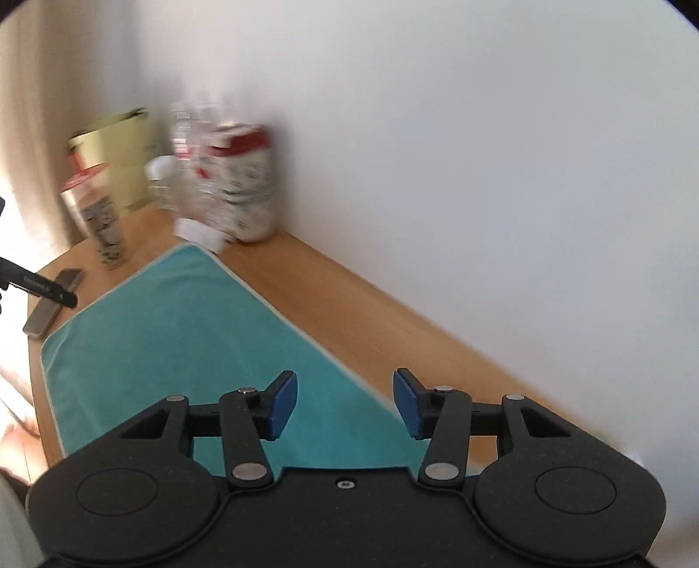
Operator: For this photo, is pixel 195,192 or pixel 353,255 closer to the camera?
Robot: Pixel 353,255 is closer.
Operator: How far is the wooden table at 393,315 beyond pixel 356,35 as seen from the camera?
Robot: 13.2 cm.
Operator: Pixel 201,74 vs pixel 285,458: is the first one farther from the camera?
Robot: Yes
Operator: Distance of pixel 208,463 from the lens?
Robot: The camera is 22.7 cm from pixel 208,463.
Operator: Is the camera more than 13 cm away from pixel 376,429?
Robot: Yes
